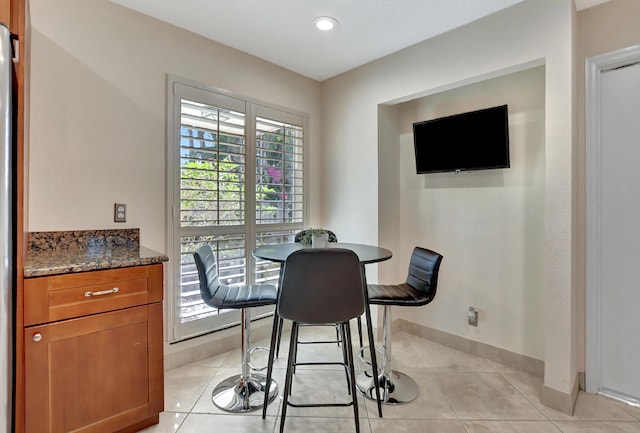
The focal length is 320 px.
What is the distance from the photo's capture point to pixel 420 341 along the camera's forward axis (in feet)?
9.76

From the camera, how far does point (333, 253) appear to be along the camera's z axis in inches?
62.3

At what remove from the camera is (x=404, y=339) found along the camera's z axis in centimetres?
302

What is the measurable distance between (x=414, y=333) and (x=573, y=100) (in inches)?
90.1

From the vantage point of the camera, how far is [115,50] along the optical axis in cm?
215

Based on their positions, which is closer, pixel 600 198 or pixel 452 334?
pixel 600 198

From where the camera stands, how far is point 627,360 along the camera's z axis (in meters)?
2.00

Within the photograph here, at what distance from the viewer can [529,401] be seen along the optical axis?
2.03 m

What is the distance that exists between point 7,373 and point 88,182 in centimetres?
118

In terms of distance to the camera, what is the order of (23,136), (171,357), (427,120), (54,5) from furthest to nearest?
(427,120) → (171,357) → (54,5) → (23,136)

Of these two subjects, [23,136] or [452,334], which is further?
[452,334]

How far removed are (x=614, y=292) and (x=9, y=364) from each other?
3.27 metres

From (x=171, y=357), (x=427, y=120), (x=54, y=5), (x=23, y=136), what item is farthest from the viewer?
(x=427, y=120)

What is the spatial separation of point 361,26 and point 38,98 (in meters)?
2.18

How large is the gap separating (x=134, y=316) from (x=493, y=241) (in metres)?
2.60

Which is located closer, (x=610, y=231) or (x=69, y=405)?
(x=69, y=405)

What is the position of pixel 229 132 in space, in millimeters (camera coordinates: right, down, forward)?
(-774, -718, 2701)

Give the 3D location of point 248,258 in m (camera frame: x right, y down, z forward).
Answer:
(-0.65, 0.38, 2.85)

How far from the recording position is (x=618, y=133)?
2002 mm

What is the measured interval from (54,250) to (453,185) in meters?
2.98

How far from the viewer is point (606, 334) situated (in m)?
2.06

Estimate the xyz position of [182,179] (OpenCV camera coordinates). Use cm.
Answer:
(-106, -28, 243)

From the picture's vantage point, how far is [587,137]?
2.07m
